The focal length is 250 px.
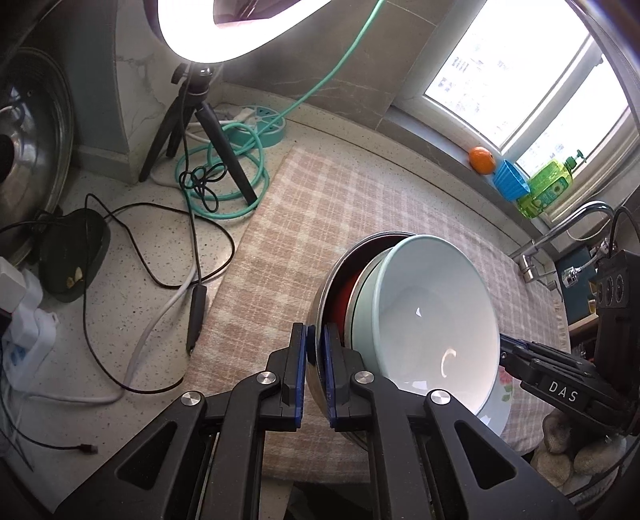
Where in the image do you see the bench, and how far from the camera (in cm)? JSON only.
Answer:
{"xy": [132, 288], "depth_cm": 22.8}

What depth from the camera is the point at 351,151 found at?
47.2cm

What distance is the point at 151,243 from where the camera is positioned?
0.852ft

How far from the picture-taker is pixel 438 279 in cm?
14.3

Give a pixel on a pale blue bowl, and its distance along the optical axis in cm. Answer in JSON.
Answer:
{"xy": [436, 316], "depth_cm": 14.1}

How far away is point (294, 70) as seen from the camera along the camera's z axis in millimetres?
374

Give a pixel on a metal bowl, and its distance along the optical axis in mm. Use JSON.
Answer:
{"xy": [322, 296], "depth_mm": 118}

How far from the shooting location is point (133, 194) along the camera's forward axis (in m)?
0.277

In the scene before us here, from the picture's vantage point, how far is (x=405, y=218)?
374mm

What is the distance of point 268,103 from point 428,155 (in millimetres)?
371

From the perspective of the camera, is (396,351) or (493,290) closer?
(396,351)

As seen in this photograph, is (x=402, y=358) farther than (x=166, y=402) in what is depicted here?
No

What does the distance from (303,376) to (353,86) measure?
0.502 meters

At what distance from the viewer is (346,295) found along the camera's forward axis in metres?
0.123

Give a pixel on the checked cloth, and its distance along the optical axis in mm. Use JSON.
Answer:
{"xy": [320, 224], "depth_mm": 310}

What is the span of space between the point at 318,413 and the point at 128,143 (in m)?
0.416

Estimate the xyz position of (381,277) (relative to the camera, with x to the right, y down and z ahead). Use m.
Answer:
(0.029, 0.005, 0.106)

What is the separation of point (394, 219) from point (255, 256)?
0.222 m

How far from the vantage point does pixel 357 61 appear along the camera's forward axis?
33.6cm

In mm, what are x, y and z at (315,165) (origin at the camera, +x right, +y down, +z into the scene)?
(-1, -158, 363)
